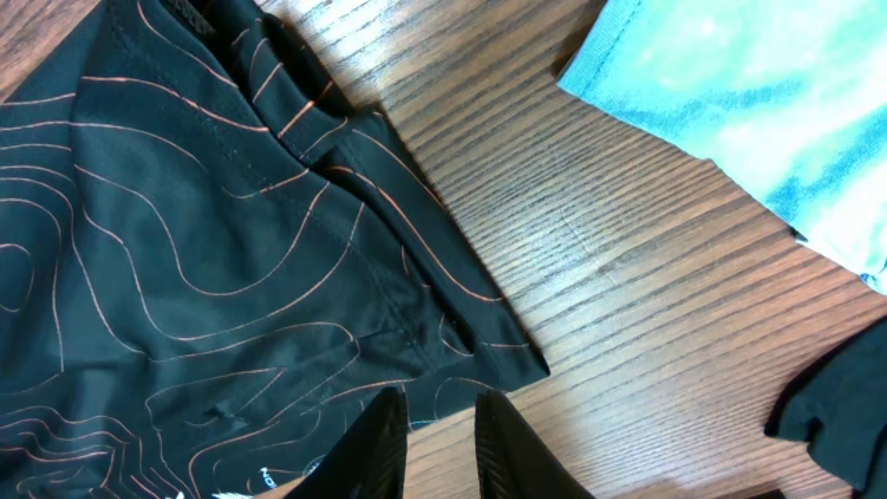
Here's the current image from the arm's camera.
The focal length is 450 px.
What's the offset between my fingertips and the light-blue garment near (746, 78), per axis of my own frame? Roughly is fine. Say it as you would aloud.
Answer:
Right: ten centimetres, up: six centimetres and forward: eight centimetres.
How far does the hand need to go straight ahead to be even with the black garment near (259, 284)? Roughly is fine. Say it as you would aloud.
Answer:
Eight centimetres.
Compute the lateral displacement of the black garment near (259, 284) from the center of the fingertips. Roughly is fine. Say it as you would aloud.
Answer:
Left: seven centimetres.
